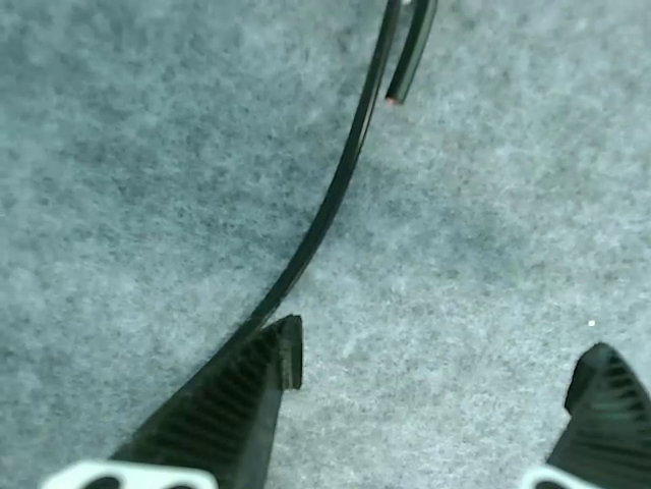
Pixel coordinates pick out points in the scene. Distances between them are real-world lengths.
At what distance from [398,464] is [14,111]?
15.1 cm

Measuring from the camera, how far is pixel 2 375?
0.447 ft

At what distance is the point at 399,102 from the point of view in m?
0.111

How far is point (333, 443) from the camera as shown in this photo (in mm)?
146

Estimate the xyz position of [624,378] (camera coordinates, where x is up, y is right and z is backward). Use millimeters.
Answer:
(-28, 60, -95)

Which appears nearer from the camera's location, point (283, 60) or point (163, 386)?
point (283, 60)

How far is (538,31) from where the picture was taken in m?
0.119

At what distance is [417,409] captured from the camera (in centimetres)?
14.5

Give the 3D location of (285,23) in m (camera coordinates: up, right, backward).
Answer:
(0.056, -0.013, -0.116)

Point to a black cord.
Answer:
[336,195]

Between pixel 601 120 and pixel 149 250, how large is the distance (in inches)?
5.10

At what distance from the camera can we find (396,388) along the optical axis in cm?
14.3

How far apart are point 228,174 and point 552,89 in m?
0.090

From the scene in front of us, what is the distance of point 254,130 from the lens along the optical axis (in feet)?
0.400

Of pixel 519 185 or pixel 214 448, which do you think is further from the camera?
pixel 519 185

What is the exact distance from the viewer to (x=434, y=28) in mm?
118

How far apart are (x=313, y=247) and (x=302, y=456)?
7.0 cm

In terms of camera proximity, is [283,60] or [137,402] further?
[137,402]
